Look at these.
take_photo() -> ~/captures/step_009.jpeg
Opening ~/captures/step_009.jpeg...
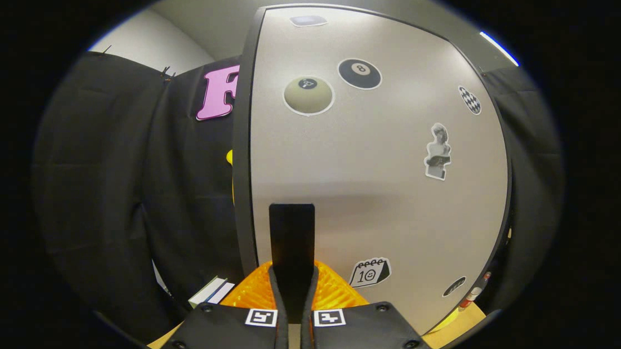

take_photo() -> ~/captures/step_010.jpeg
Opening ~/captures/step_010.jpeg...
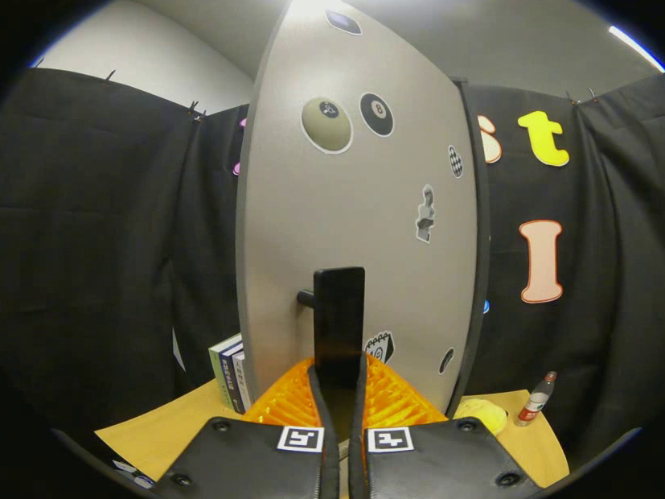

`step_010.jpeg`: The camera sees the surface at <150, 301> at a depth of eighty-three centimetres.
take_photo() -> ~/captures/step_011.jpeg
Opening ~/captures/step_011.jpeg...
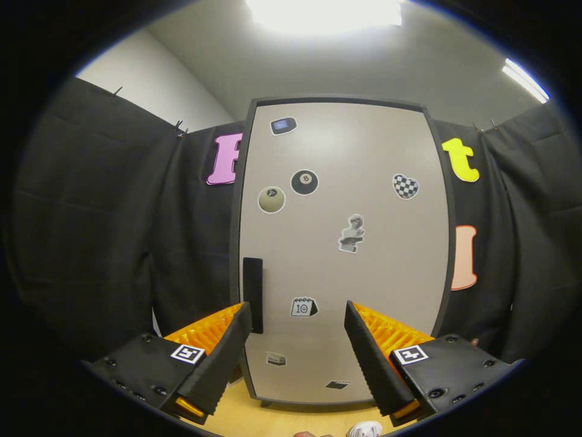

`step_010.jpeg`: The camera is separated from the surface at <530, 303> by sixty-six centimetres.
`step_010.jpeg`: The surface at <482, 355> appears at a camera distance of seventy-one centimetres.
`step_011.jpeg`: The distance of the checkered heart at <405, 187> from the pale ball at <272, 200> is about twenty-one centimetres.
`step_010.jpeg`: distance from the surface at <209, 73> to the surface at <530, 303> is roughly two hundred thirty-two centimetres
